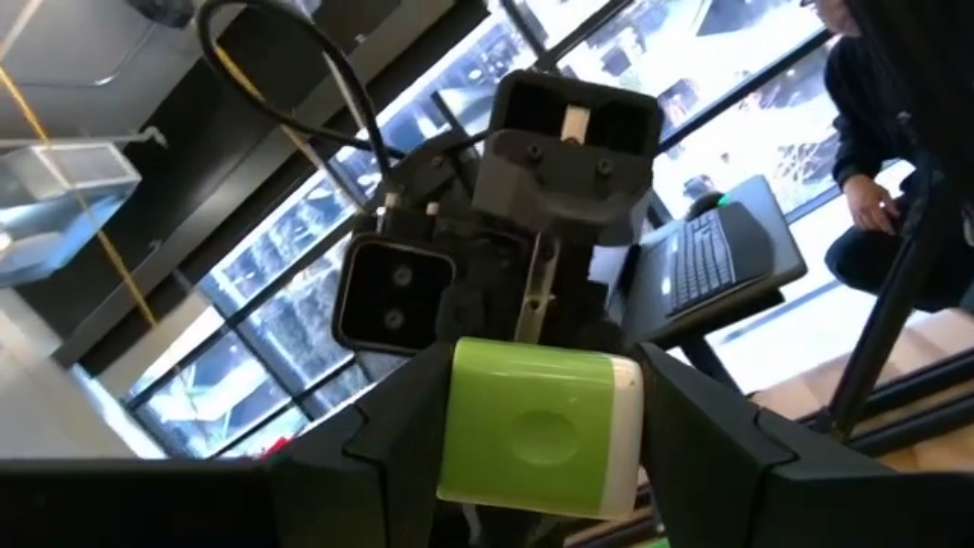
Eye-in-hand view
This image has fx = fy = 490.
> Could you tell me whether the green-and-white plug-shaped block would fit into a gap 5 centimetres wide?
yes
> I'd like the distance from the camera to the green-and-white plug-shaped block.
around 9.0 centimetres
